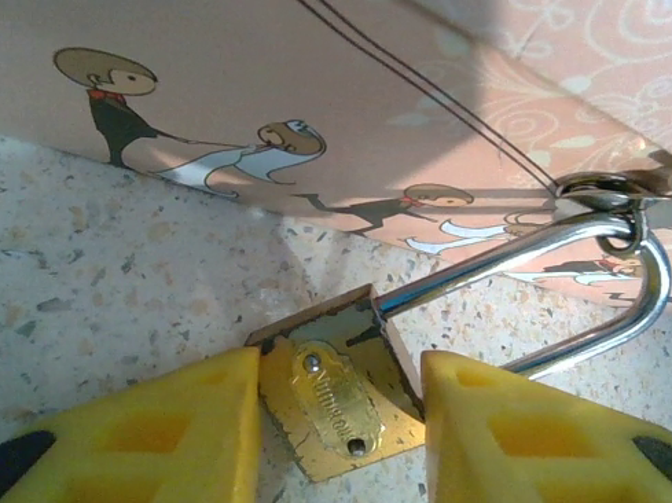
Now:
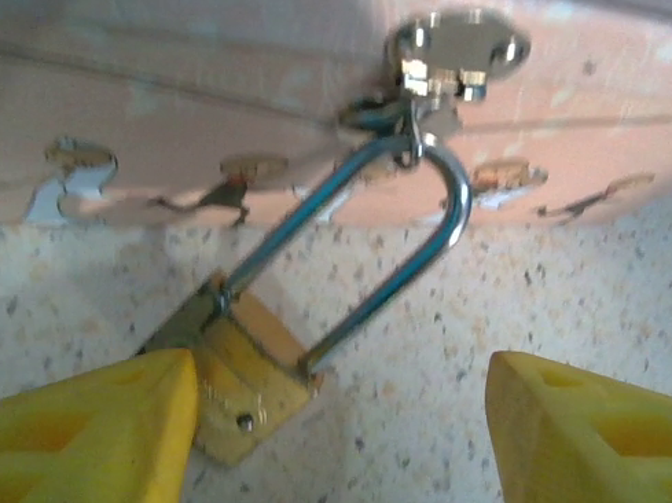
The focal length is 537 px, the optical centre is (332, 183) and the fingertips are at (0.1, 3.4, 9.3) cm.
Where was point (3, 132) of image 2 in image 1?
[247, 99]
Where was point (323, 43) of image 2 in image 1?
[659, 127]
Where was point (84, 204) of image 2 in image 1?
[240, 177]
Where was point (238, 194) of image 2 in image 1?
[389, 212]
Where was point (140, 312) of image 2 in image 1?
[250, 303]
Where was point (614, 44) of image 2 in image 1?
out of view
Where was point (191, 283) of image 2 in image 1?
[300, 284]
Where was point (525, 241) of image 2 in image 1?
[583, 315]
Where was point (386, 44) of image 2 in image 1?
out of view
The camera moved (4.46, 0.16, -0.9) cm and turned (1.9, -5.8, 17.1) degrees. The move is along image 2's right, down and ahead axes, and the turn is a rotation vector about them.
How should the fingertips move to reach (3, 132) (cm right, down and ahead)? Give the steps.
Match in image 1: (247, 99)
Lens distortion: small
Corrected for the turn = (247, 99) rotated by (-1.9, 5.8, -17.1) degrees = (284, 138)
Disparity in x = 284 - 3 = 281 px
Pixels from centre = 284 - 332 = -48 px
Depth = (focal length · move right - pixels from centre · move ahead) / disparity = (537 · 4.46 - (-48) · (-0.9)) / 281 = (2395.02 - 43.2) / 281 = 2351.82 / 281 = 8.4 cm
Right of the camera = (x - centre x) · depth / focal length = (3 - 332) · 8.4 / 537 = -5.1 cm
Down from the camera = (y - centre y) · depth / focal length = (132 - 183) · 8.4 / 537 = -0.8 cm
From the fingertips = (right, down, depth) - fingertips = (-5.1, -0.8, 8.4) - (0.1, 3.4, 9.3) = (-5.2, -4.2, -0.9) cm
If I closed now, would that point be between the fingertips? no
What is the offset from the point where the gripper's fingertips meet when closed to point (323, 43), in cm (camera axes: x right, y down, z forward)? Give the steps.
Match in image 1: (659, 127)
Lens distortion: small
Corrected for the turn = (659, 127) rotated by (-1.9, 5.8, -17.1) degrees = (704, 34)
Disparity in x = 704 - 323 = 381 px
Pixels from centre = 704 - 332 = 372 px
Depth = (focal length · move right - pixels from centre · move ahead) / disparity = (537 · 4.46 - 372 · (-0.9)) / 381 = (2395.02 - (-334.8)) / 381 = 2729.82 / 381 = 7.2 cm
Right of the camera = (x - centre x) · depth / focal length = (323 - 332) · 7.2 / 537 = -0.1 cm
Down from the camera = (y - centre y) · depth / focal length = (43 - 183) · 7.2 / 537 = -1.9 cm
From the fingertips = (right, down, depth) - fingertips = (-0.1, -1.9, 7.2) - (0.1, 3.4, 9.3) = (-0.2, -5.3, -2.1) cm
If I closed now, would that point be between the fingertips? no
